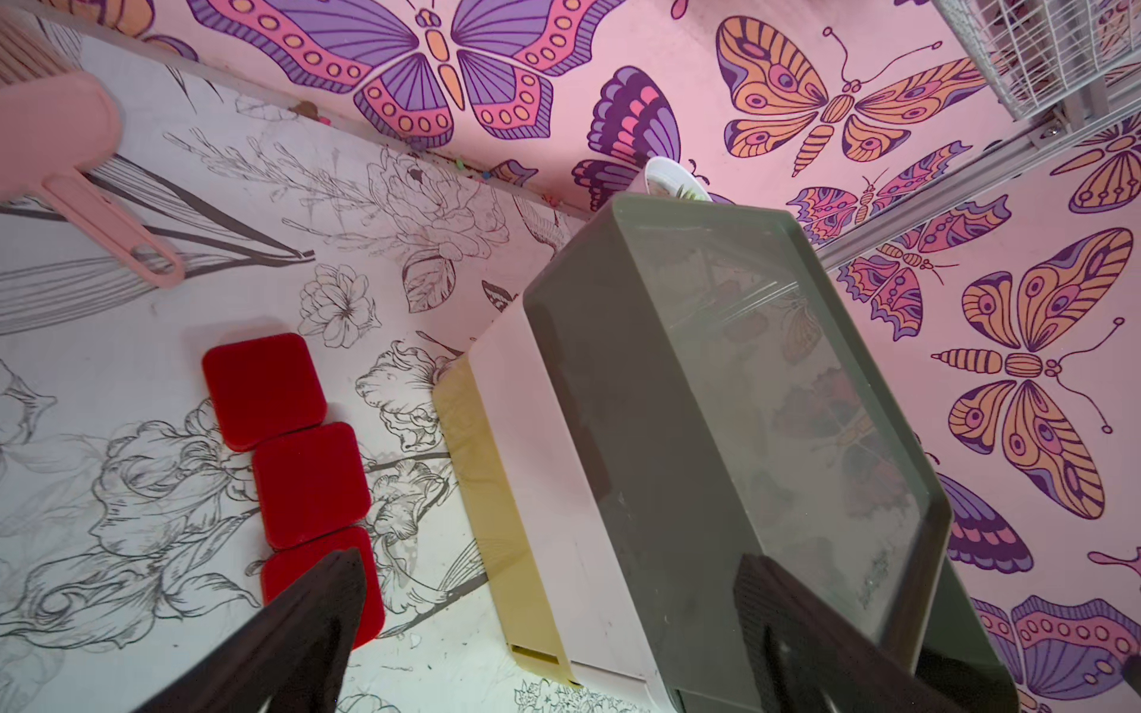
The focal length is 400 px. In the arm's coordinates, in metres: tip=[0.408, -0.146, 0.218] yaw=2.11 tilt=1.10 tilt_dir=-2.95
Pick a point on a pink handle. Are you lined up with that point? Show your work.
Pink handle: pixel (116, 221)
Going straight down, the gripper lands at: (367, 590)
Offset right in the picture ~ -0.184 m
Offset up in the picture ~ 0.181 m
Picture right, in the arm's axes = (cos(yaw), sin(yaw)) = (cos(2.11), sin(2.11)) = (-0.513, 0.858)
Picture up, in the arm's axes = (-sin(yaw), cos(yaw)) = (-0.858, -0.513)
Move = offset right * picture right + offset up * picture up = -0.184 * (-0.513, 0.858) + 0.181 * (-0.858, -0.513) = (-0.061, -0.251) m
Goal = tip + move = (0.408, -0.146) + (-0.061, -0.251) = (0.347, -0.397) m
Distance to move = sqrt((-0.061)**2 + (-0.251)**2) = 0.258 m
Lined up (within 0.02 m)? 0.258 >= 0.02, so no
